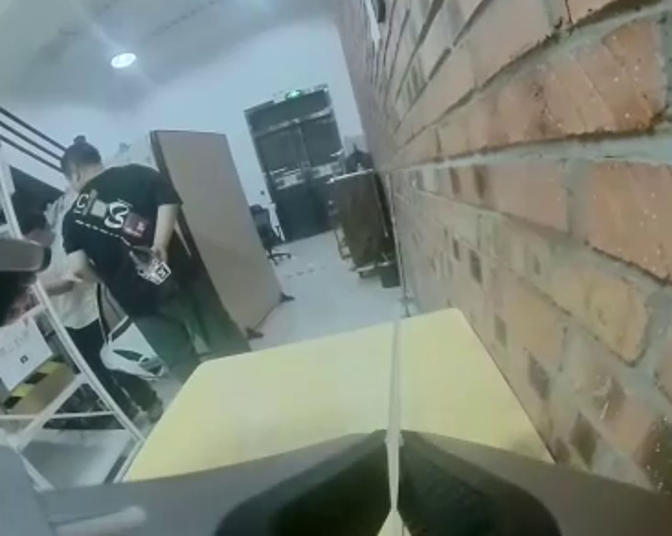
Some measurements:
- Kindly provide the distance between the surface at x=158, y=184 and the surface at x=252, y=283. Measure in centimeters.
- 148.9 centimeters.
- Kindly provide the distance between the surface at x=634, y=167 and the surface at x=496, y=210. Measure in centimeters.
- 17.5 centimeters.
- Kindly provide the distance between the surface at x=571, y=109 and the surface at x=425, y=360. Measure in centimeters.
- 38.9 centimeters.
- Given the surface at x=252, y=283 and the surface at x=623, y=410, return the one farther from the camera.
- The surface at x=252, y=283.
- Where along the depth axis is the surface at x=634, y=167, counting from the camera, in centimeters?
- 7.7 centimeters.
